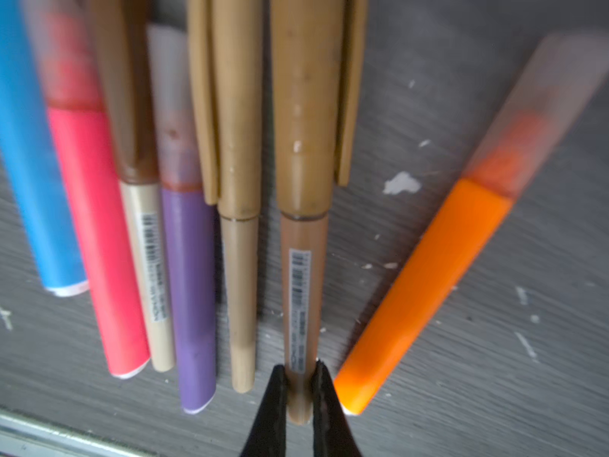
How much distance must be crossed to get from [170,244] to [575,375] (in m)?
0.174

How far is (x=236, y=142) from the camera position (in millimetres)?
68

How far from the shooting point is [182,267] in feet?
0.273

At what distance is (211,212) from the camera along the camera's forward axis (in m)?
0.080

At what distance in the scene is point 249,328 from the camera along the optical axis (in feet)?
0.320

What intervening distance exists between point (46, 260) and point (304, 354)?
88 mm

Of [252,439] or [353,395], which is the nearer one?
[252,439]

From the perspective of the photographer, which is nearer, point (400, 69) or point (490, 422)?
point (400, 69)

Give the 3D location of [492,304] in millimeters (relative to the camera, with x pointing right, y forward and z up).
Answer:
(73, 101, -28)

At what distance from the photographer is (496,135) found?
0.226 feet

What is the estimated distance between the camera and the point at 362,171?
0.082 meters

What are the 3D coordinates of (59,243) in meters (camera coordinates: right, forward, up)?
(-0.078, 0.080, -0.005)

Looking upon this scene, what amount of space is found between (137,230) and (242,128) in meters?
0.046

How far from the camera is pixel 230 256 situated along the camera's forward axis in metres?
0.083

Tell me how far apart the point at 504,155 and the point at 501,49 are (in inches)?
1.04

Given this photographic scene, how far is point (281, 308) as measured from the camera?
0.105 metres
